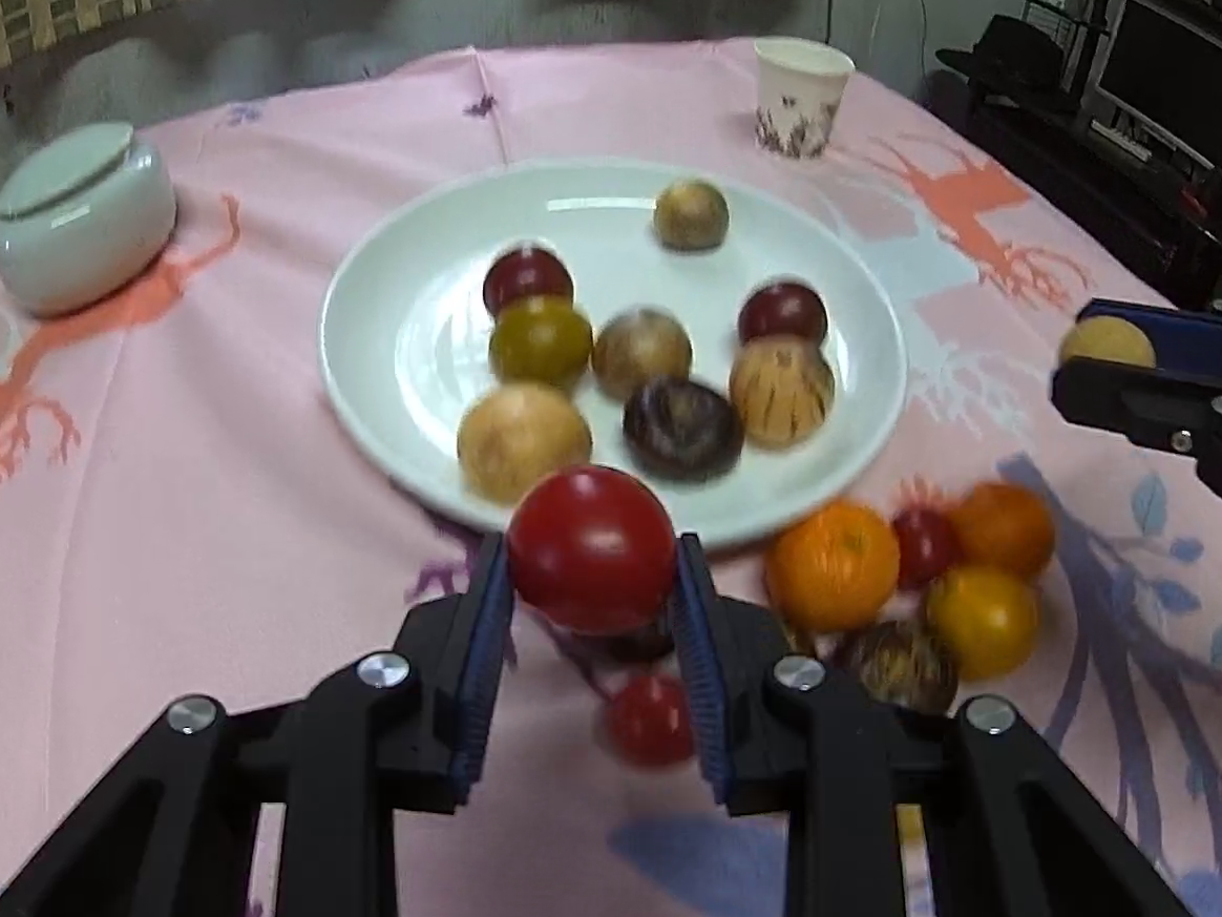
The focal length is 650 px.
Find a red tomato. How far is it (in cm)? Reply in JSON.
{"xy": [591, 565], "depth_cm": 10.4}
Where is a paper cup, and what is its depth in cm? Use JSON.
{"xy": [799, 98], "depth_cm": 39.4}
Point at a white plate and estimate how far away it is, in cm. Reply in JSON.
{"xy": [400, 350], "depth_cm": 27.8}
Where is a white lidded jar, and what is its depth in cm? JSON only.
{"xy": [82, 221], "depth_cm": 28.1}
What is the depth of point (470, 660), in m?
0.08
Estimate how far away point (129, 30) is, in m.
0.70
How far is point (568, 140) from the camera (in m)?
0.43
